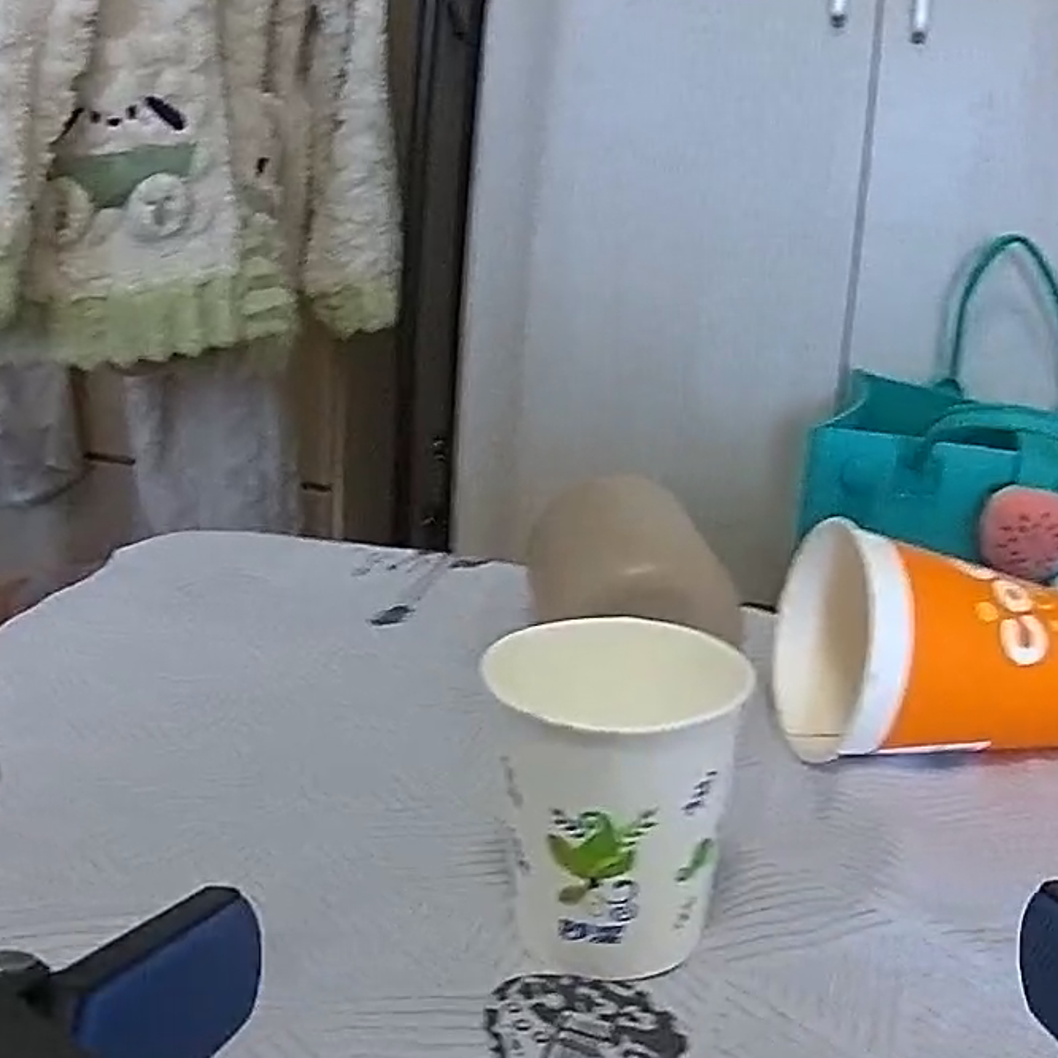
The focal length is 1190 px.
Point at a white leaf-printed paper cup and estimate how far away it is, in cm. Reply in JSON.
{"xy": [599, 799], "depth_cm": 28.0}
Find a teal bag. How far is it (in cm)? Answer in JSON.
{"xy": [907, 463], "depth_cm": 87.5}
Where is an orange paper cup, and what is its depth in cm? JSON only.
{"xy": [899, 648], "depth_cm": 40.5}
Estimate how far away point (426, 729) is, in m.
0.431
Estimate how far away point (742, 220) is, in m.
1.023
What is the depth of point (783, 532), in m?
1.115
